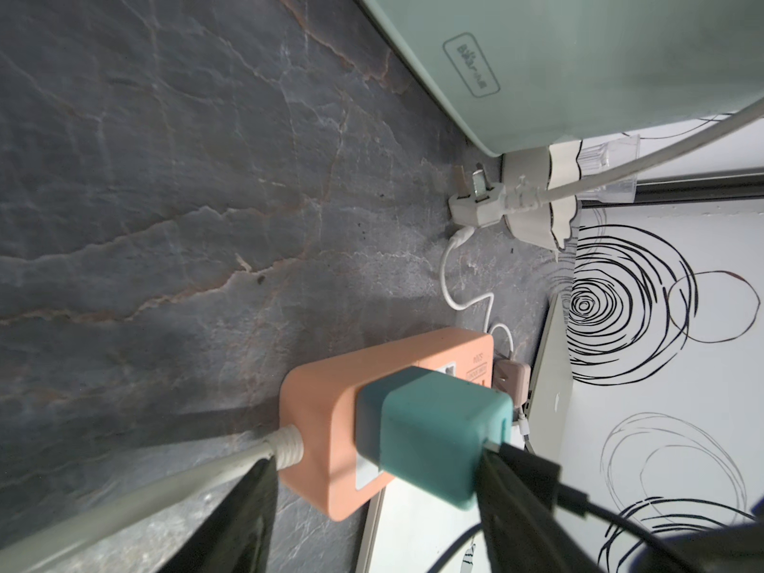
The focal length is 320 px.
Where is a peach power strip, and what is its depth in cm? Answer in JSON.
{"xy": [334, 478], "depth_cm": 11.2}
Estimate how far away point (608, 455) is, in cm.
62.7
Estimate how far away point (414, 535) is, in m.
0.20
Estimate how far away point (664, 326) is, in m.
0.61
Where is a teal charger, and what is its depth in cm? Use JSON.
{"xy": [427, 416], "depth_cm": 10.1}
